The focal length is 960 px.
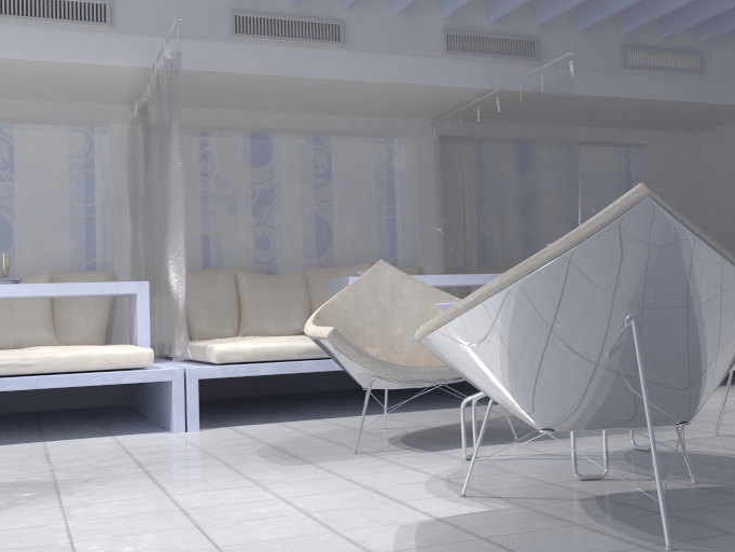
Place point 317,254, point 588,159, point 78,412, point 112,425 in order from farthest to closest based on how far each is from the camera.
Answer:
point 588,159
point 317,254
point 78,412
point 112,425

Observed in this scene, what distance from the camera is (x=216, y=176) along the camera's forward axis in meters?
6.91

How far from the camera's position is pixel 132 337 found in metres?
5.55

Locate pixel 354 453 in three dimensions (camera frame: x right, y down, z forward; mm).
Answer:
(-48, 651, 3542)

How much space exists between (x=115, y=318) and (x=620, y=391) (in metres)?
4.80

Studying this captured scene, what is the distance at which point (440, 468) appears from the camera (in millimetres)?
3117

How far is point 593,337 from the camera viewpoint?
2.12 m

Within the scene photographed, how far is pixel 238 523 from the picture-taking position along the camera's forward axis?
242 centimetres

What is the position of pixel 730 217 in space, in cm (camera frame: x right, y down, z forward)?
(303, -49, 782)

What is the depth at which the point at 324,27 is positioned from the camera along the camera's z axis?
6.11 metres

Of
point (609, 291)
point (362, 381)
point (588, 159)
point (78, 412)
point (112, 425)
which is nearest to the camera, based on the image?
point (609, 291)

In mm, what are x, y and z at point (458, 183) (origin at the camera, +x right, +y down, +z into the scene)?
(659, -667, 6870)

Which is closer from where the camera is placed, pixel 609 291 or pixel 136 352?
pixel 609 291

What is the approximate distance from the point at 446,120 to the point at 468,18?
1128 mm

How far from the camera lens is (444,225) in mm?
7057

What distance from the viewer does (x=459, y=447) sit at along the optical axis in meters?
3.57

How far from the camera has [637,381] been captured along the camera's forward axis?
2.18 m

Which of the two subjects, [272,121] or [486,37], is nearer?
[486,37]

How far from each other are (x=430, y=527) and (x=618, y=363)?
0.58 meters

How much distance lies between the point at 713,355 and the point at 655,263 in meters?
0.33

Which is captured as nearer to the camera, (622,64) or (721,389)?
(721,389)

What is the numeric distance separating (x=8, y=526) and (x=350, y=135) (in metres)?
5.05

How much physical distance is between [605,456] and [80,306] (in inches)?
170
